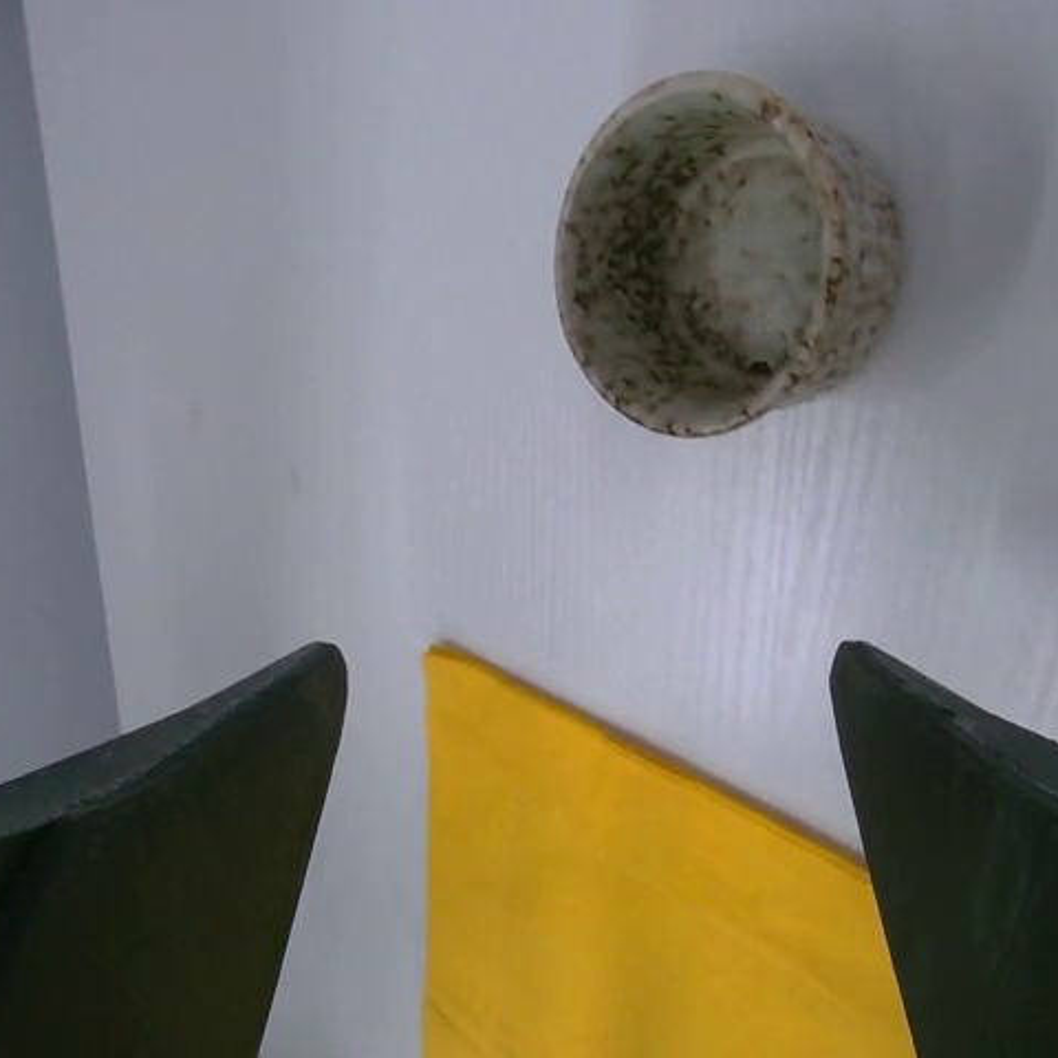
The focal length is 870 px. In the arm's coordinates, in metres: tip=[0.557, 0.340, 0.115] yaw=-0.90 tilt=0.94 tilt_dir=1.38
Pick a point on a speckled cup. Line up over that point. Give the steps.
Speckled cup: at (730, 252)
Spot straight below the gripper: (819, 564)
Offset right in the picture ≈ -0.023 m
Offset up in the picture ≈ 0.073 m
Picture right, in the arm's axes = (cos(yaw), sin(yaw)) = (cos(-0.90), sin(-0.90)) = (0.622, -0.783)
Picture up, in the arm's axes = (-sin(yaw), cos(yaw)) = (0.783, 0.622)
Move = offset right * picture right + offset up * picture up = -0.023 * (0.622, -0.783) + 0.073 * (0.783, 0.622) = (0.043, 0.063) m
Goal = tip + move = (0.557, 0.340) + (0.043, 0.063) = (0.600, 0.403) m
Length of the move = sqrt(0.043^2 + 0.063^2) = 0.076 m
Lined up before moving (within 0.02 m)? 0.076 >= 0.02, so no
